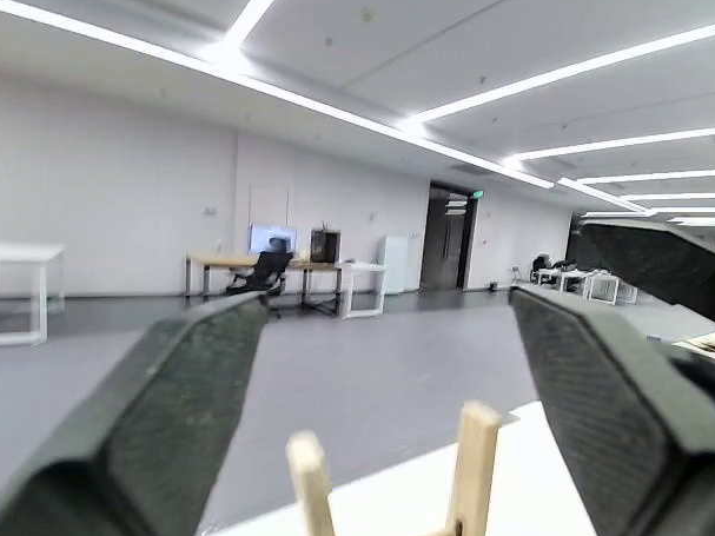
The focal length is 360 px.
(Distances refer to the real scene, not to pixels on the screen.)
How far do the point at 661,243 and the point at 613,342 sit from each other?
118 mm

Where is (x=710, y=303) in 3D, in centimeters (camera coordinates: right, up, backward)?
(14.4, -1.4, -14.0)

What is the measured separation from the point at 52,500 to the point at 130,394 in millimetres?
15

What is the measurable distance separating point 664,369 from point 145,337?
9.0 centimetres

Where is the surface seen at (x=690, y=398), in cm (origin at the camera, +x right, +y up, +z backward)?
(5.1, -2.0, -5.2)

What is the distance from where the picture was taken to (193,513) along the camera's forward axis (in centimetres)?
6.1

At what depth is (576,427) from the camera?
0.220ft

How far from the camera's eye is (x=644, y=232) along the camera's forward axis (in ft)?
0.483

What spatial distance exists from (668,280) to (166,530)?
19.3 centimetres

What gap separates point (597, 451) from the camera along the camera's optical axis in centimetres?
6.2

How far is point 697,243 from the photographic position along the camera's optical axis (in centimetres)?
14.0

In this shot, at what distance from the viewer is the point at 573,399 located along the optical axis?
0.068 meters

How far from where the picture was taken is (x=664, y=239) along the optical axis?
5.69 inches

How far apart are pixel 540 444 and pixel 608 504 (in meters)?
0.635

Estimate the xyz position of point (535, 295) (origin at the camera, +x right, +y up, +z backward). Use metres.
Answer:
(0.042, -0.006, -0.084)

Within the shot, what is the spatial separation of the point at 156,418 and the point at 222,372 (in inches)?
0.72

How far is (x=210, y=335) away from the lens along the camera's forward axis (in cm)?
7.0

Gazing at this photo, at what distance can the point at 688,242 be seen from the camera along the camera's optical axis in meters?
0.140
